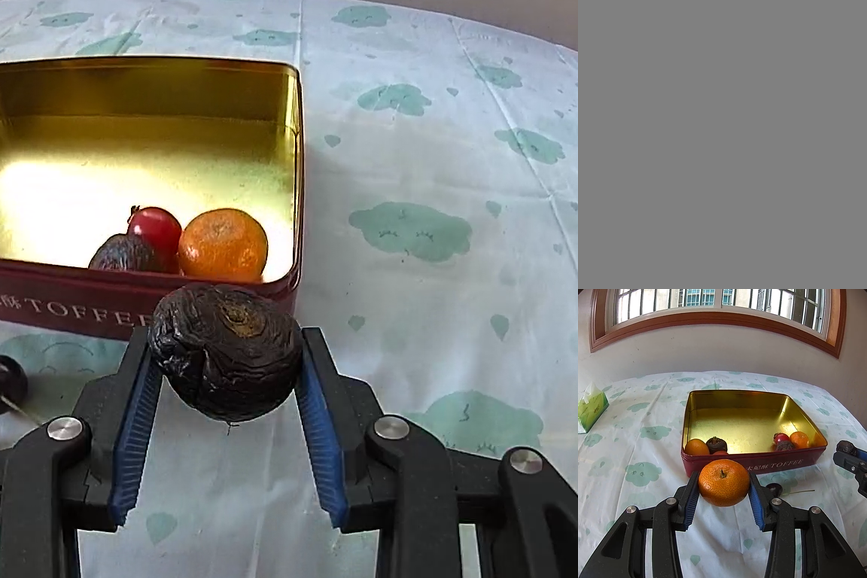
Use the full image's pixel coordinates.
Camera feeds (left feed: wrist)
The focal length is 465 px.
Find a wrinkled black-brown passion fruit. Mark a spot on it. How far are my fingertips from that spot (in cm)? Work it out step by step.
Where the fingertips would meet: pixel (230, 351), depth ≈ 12.9 cm
Wrinkled black-brown passion fruit: pixel (226, 353), depth ≈ 10.3 cm
Forward = object depth - fingertip depth = 10.3 - 12.9 = -2.6 cm
Right of the fingertips ≈ -0.1 cm
Down from the fingertips ≈ -0.7 cm
Straight-line distance = √(forward² + right² + down²) = √((-2.6)² + (-0.1)² + (-0.7)²) = 2.7 cm
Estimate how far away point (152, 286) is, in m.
0.17
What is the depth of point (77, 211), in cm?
26.2
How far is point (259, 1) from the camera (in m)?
0.49
